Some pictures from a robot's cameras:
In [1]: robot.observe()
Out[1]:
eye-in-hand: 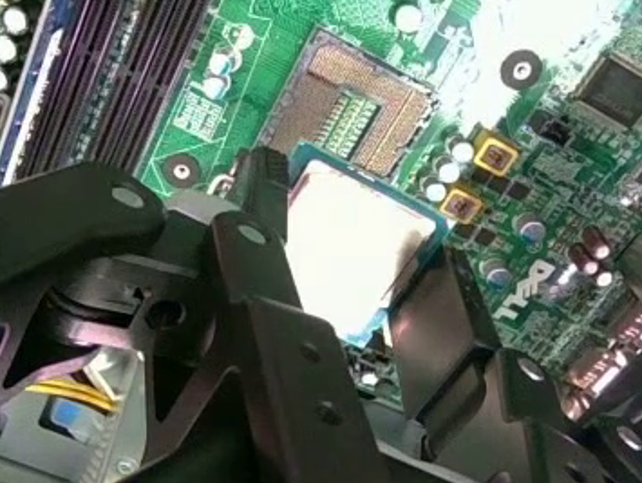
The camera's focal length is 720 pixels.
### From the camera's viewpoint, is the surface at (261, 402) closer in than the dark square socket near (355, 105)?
yes

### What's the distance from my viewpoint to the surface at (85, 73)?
20.4 cm

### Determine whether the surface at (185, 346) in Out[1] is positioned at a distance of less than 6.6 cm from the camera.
no

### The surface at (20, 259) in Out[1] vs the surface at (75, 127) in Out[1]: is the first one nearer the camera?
yes

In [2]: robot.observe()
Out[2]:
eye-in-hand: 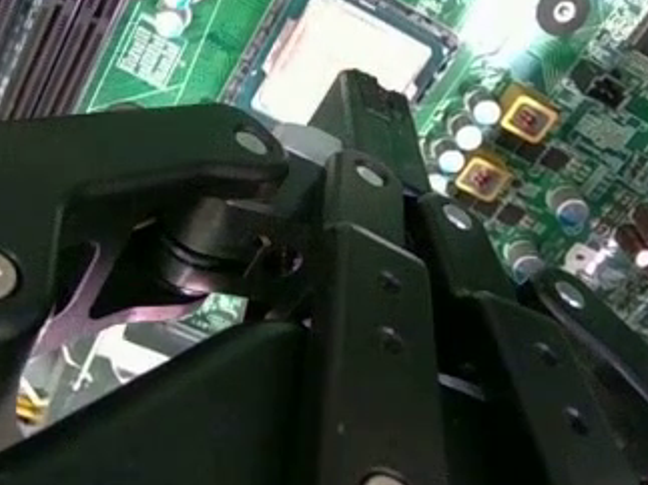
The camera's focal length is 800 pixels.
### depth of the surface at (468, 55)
18.4 cm

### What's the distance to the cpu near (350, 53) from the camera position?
17.8 cm

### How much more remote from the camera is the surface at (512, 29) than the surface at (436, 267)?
6.7 cm

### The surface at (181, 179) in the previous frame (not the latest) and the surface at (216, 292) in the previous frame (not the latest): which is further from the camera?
the surface at (181, 179) in the previous frame (not the latest)

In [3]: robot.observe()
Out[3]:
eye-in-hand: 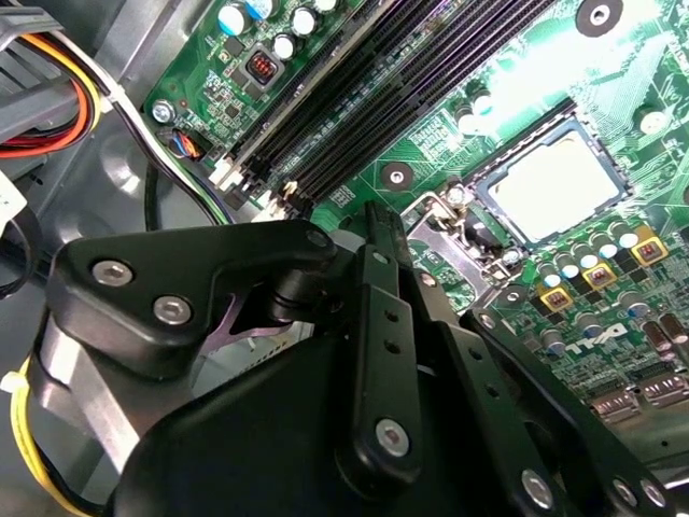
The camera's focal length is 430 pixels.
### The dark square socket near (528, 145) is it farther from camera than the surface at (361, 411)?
yes

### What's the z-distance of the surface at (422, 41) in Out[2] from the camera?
17.8 cm

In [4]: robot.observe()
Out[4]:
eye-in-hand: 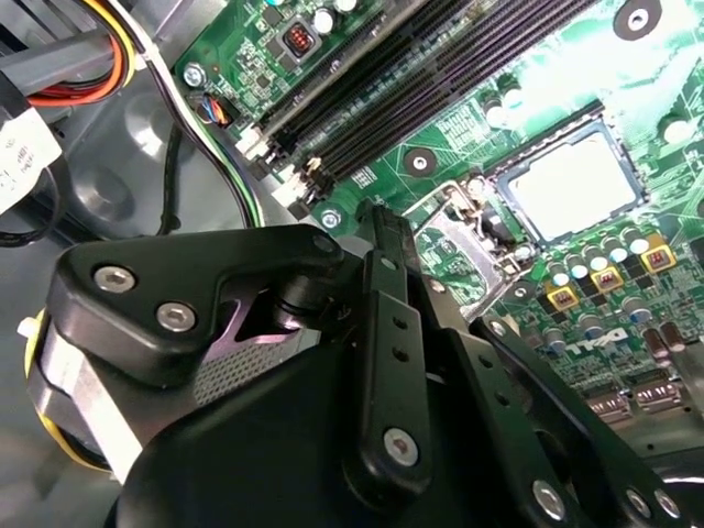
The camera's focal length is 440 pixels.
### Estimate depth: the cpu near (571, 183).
15.0 cm

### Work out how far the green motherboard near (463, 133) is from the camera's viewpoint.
15.2 cm

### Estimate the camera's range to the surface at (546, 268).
18.2 cm

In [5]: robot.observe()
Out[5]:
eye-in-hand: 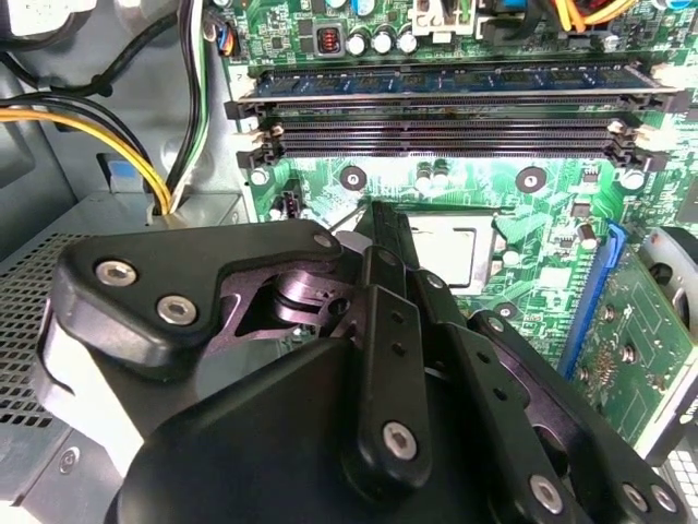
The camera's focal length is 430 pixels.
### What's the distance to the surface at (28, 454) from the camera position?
10.9 cm

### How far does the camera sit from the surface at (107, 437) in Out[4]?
6.9 cm

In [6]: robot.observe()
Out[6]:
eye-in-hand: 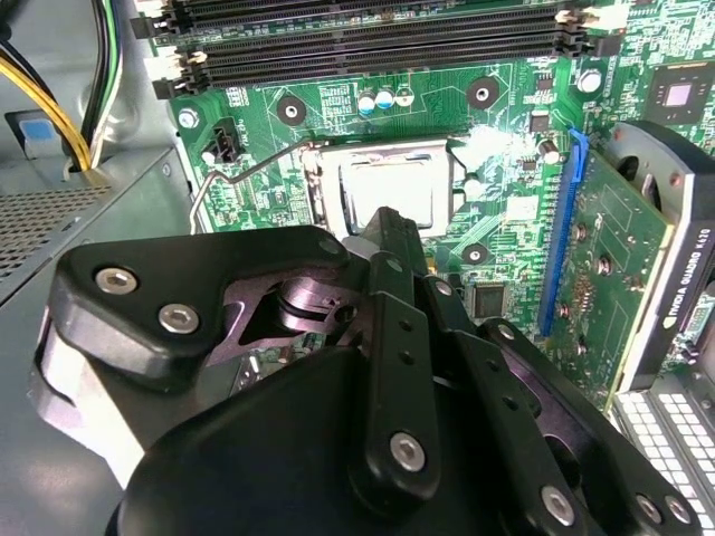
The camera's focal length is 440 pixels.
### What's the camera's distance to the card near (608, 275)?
15.3 cm

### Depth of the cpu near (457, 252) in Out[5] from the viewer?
20.2 cm

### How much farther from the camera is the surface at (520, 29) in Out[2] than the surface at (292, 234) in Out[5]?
7.0 cm

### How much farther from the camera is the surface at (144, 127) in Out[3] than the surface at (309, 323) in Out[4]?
3.3 cm

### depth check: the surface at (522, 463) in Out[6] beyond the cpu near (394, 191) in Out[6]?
no

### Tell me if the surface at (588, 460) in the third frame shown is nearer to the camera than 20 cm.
yes

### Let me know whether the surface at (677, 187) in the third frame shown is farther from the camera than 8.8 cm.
yes

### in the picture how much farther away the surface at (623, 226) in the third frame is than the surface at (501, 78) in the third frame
2.3 cm

